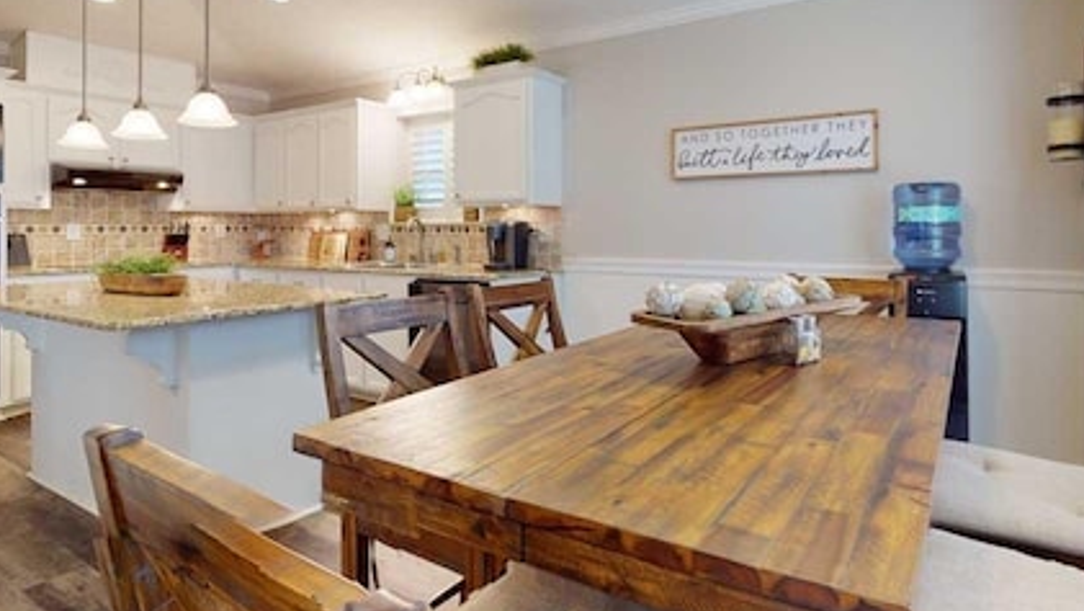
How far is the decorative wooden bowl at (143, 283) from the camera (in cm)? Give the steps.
Endpoints: (99, 284), (187, 285)
Real size ≈ 35.0 cm
Apparent size = sqrt((187 - 99)^2 + (285 - 284)^2) = 88 px
Focal length ≈ 670 px
Depth = focal length * real size / apparent size = 670 * 35.0 / 88 = 266.5 cm
